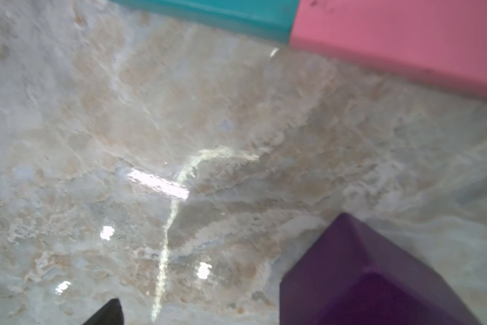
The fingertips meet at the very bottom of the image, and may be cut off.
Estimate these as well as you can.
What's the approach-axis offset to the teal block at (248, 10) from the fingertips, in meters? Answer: around 0.008 m
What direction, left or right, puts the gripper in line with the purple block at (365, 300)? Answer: right
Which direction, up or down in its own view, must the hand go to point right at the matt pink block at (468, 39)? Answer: up
